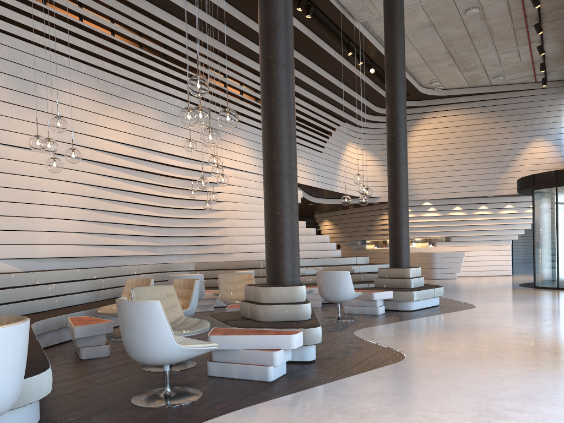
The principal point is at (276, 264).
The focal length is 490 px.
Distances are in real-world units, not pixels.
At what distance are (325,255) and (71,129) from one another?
240 inches

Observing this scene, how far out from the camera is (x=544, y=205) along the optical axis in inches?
453

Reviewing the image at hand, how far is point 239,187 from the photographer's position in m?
10.5

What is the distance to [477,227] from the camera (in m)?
17.0

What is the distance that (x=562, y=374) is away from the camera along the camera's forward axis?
3947mm

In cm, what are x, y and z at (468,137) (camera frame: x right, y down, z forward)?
(631, -413, 1590)

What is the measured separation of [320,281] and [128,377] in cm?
372

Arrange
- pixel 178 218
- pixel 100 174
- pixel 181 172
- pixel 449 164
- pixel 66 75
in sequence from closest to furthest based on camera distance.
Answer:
pixel 66 75, pixel 100 174, pixel 181 172, pixel 178 218, pixel 449 164

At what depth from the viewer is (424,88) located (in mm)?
15340

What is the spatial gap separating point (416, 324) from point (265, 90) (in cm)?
377

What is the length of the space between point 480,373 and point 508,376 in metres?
0.22

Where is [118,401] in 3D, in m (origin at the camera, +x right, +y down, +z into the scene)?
(-1.17, 1.01, 3.59)

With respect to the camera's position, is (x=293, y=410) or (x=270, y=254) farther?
(x=270, y=254)

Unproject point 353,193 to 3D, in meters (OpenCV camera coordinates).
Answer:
(2.59, -2.38, 16.25)

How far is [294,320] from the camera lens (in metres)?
4.94

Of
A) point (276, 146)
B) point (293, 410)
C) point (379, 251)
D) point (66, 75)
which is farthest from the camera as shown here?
point (379, 251)

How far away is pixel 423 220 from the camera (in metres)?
17.0

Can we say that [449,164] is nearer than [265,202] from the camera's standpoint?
No

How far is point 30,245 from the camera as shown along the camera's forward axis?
6381 millimetres

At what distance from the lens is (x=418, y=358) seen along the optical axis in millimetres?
4672

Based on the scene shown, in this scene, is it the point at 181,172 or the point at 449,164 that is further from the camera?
the point at 449,164

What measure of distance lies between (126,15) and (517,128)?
495 inches

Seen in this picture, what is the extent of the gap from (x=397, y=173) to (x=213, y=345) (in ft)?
20.9
